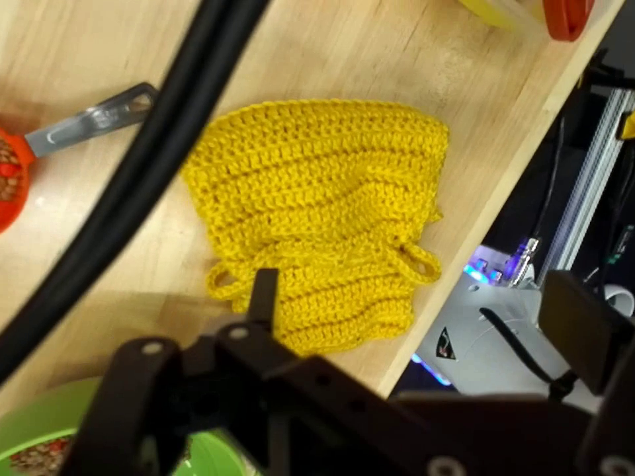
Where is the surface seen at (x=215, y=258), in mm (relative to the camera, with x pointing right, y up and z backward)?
(-71, -14, -340)

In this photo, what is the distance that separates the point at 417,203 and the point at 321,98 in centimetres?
9.6

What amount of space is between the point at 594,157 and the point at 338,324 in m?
0.475

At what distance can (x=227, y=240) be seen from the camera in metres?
0.295

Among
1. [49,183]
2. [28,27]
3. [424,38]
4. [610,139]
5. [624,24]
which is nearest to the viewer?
[28,27]

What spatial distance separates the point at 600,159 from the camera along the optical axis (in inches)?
24.79

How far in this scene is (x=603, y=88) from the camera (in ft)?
2.062

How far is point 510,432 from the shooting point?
8.6 centimetres

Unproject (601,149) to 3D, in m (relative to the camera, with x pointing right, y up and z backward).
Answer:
(0.371, 0.116, -0.628)

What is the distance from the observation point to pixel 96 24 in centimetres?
26.7

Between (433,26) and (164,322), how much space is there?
27.6 centimetres

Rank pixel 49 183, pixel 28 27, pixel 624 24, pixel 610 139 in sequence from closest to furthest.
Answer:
pixel 28 27 → pixel 49 183 → pixel 610 139 → pixel 624 24

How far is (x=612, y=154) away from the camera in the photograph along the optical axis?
0.626 meters

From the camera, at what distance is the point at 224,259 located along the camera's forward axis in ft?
1.003

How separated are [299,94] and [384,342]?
0.739 ft

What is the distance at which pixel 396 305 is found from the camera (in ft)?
1.257

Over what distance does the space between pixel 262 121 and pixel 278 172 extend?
0.032 meters

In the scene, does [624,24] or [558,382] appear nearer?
[558,382]

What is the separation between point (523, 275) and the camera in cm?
62.6

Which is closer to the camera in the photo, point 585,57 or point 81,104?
point 81,104

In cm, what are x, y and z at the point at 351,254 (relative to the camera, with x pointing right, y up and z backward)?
(2.4, -1.2, -33.5)

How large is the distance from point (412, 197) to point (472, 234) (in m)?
0.108

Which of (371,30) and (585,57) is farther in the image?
(585,57)
